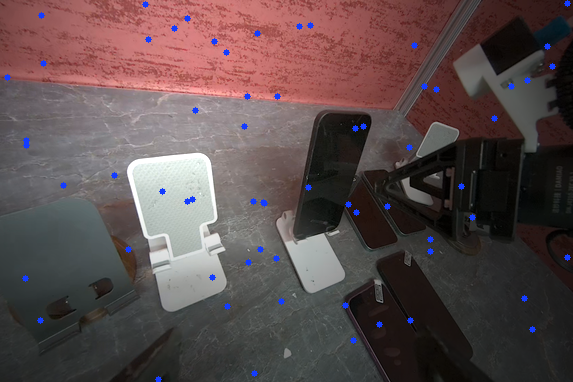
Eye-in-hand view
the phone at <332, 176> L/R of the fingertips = Right
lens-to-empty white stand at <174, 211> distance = 218 mm
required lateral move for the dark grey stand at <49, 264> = Left
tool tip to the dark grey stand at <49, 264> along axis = 83 mm
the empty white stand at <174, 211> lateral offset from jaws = Left by 113 mm
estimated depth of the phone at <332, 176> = 263 mm
